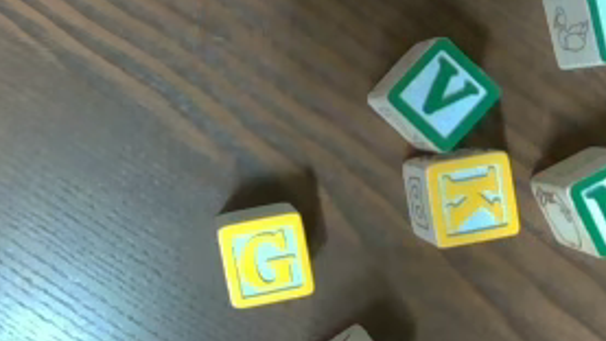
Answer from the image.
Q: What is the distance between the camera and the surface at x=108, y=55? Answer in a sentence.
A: The estimated depth of the surface at x=108, y=55 from the camera is 269 millimeters.
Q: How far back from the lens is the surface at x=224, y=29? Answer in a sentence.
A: Relative to the camera, the surface at x=224, y=29 sits at a depth of 275 millimeters.
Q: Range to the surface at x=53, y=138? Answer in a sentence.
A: From where the picture was taken, the surface at x=53, y=138 is about 268 millimeters away.
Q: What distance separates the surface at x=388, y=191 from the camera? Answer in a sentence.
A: As far as I can tell, the surface at x=388, y=191 is 289 millimeters from the camera.
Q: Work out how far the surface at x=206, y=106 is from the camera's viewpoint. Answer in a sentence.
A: The camera's distance to the surface at x=206, y=106 comes out to 276 millimeters.
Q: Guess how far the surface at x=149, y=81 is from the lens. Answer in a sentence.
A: In this image, the depth of the surface at x=149, y=81 is roughly 272 millimeters.
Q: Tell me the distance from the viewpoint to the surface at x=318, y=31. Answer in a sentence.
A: The camera is separated from the surface at x=318, y=31 by 280 millimeters.
